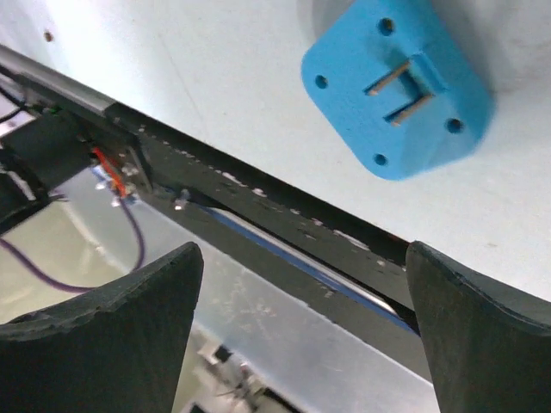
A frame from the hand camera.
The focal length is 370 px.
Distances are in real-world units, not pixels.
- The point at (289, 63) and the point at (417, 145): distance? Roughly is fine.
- 3 inches
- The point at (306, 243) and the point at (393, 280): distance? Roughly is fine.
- 3 inches
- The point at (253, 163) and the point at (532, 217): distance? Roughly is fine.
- 6 inches
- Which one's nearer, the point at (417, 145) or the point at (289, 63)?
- the point at (417, 145)
